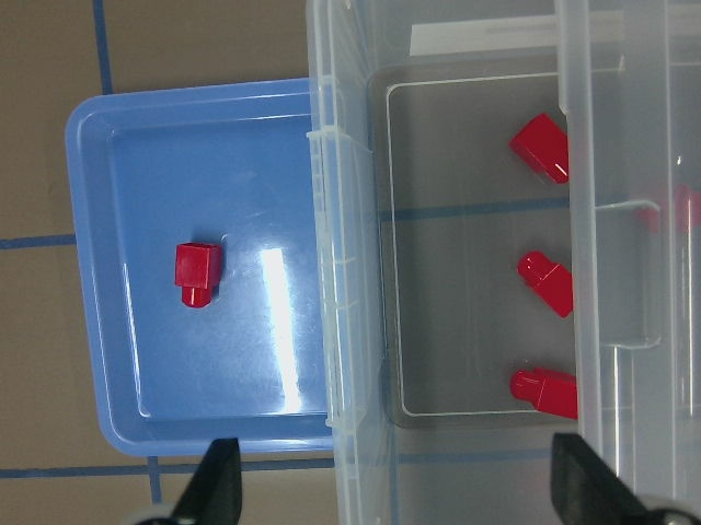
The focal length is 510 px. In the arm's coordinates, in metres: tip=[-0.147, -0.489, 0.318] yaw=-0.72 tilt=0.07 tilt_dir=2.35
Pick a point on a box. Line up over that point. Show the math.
Box: at (429, 210)
Where the gripper would land: (389, 291)
Offset right in the image ≈ 0.037 m
Offset up in the image ≈ 0.074 m
Image right, in the arm's axes = (cos(yaw), sin(yaw)) = (cos(-0.72), sin(-0.72)) = (0.752, -0.659)
Image up, in the arm's axes = (-sin(yaw), cos(yaw)) = (0.659, 0.752)
Move = offset right × image right + offset up × image up = 0.037 × (0.752, -0.659) + 0.074 × (0.659, 0.752) = (0.077, 0.031) m
Target = tip + move = (-0.147, -0.489) + (0.077, 0.031) = (-0.070, -0.458) m
Distance to move = √(0.077² + 0.031²) = 0.083 m
Lined up to begin with (within 0.02 m)? 0.083 ≥ 0.02, so no
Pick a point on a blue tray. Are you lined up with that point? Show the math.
Blue tray: at (203, 164)
Where the gripper would land: (389, 291)
Offset right in the image ≈ -0.174 m
Offset up in the image ≈ 0.120 m
Image right, in the arm's axes = (cos(yaw), sin(yaw)) = (cos(-0.72), sin(-0.72)) = (0.752, -0.659)
Image up, in the arm's axes = (-sin(yaw), cos(yaw)) = (0.659, 0.752)
Move = offset right × image right + offset up × image up = -0.174 × (0.752, -0.659) + 0.120 × (0.659, 0.752) = (-0.052, 0.205) m
Target = tip + move = (-0.147, -0.489) + (-0.052, 0.205) = (-0.199, -0.284) m
Distance to move = √((-0.052)² + 0.205²) = 0.211 m
Lined up (within 0.02 m)? 0.211 ≥ 0.02, so no
